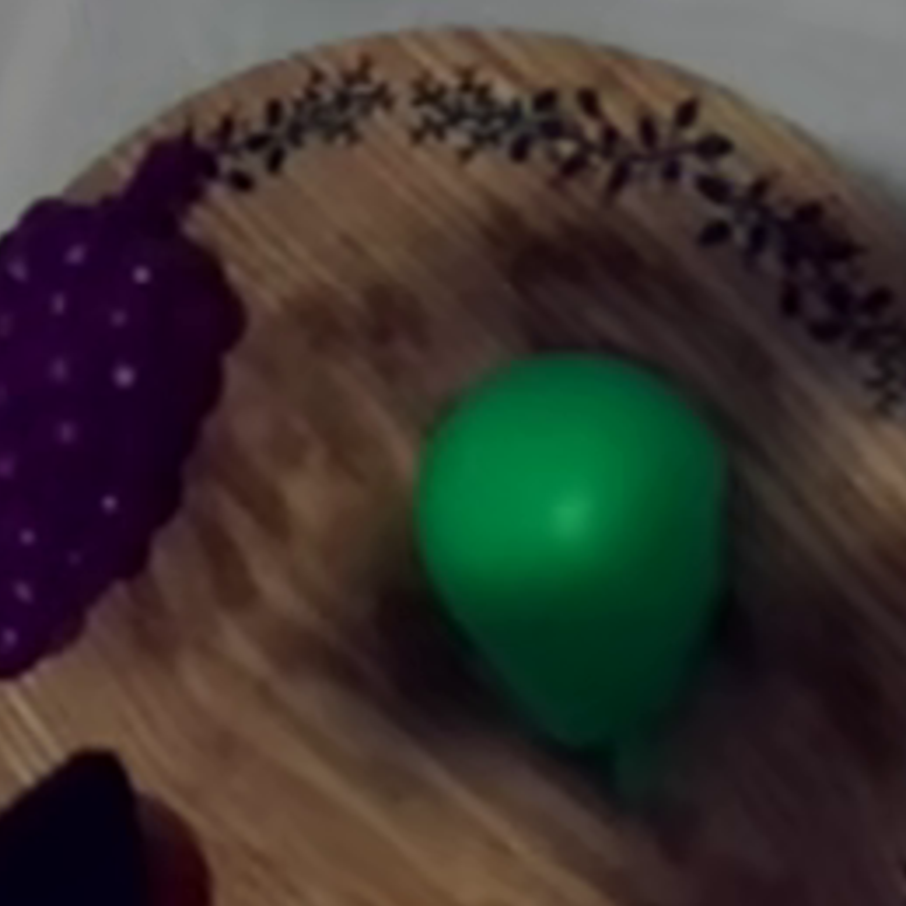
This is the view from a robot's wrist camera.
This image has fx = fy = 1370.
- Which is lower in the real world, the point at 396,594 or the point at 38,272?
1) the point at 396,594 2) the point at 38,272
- 1)
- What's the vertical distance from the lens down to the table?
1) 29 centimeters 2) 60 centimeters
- 1)
